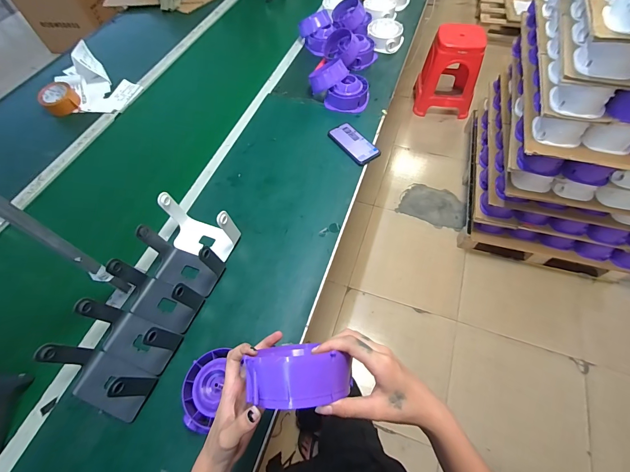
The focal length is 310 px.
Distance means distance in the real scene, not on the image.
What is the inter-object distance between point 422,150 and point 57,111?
6.098 feet

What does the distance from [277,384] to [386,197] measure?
1618mm

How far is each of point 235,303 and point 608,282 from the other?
1812mm

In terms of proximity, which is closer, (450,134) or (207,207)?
(207,207)

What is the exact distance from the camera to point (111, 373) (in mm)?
620

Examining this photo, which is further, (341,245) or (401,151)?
(401,151)

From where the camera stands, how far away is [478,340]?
1355 millimetres

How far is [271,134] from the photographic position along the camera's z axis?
0.968 meters

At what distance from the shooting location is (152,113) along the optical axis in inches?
41.80

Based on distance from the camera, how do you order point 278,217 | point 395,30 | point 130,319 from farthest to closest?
point 395,30 → point 278,217 → point 130,319

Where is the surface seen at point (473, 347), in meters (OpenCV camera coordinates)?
(0.686, 0.483, 1.348)

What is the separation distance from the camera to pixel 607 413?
1.262 m

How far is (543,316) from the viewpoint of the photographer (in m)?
1.381

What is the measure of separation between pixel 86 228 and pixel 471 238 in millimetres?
1542

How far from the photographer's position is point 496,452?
119.2 cm

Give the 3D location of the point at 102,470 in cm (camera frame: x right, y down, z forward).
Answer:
(-37.6, 41.6, 55.1)

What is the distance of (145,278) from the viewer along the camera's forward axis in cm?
72.0

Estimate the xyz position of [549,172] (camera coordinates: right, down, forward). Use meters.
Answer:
(0.814, -0.220, 1.082)

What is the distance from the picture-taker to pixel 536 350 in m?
1.331

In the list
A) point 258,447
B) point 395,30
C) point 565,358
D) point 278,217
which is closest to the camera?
point 258,447

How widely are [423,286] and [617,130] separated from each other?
0.911m

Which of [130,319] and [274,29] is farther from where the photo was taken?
[274,29]

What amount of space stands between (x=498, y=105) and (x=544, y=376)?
1.256 m
